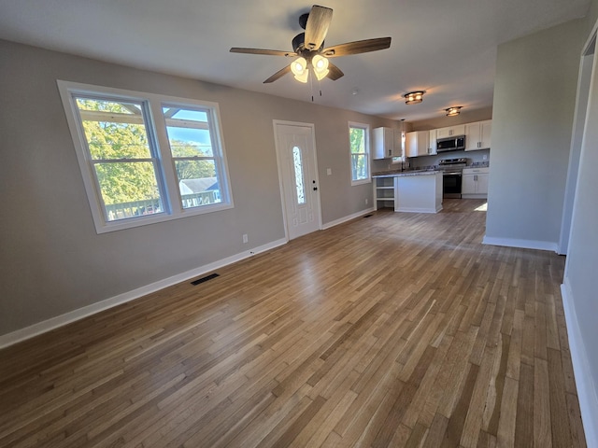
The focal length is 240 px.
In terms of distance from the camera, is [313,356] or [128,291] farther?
[128,291]

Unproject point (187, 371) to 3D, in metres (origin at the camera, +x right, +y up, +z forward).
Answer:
(-0.79, -1.04, 1.69)

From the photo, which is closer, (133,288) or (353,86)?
(133,288)

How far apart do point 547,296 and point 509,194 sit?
157 cm

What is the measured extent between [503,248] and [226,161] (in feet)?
13.4

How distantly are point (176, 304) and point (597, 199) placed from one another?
3.47 metres

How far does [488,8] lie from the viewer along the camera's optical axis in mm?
2150

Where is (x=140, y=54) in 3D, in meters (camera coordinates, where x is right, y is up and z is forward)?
(-1.61, 1.72, 2.43)

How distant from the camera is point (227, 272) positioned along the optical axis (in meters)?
3.38

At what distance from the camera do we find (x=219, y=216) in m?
3.53

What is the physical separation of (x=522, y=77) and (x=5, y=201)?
5.52 metres

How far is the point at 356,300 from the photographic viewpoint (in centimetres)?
237

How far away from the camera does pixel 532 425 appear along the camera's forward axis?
3.76 ft

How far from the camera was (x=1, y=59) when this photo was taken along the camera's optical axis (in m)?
2.00

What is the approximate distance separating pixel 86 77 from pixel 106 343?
257cm

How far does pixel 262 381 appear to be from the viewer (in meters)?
1.54

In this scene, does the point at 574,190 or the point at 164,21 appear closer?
the point at 164,21

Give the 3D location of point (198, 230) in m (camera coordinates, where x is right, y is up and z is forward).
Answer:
(-1.40, -0.08, 3.34)

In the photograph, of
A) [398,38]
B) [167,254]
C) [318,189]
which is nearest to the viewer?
[398,38]

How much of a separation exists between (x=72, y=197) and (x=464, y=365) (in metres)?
3.62

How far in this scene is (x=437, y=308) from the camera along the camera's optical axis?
6.93 ft

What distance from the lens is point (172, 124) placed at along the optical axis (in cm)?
307

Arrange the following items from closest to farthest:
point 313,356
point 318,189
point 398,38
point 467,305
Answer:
point 313,356
point 467,305
point 398,38
point 318,189
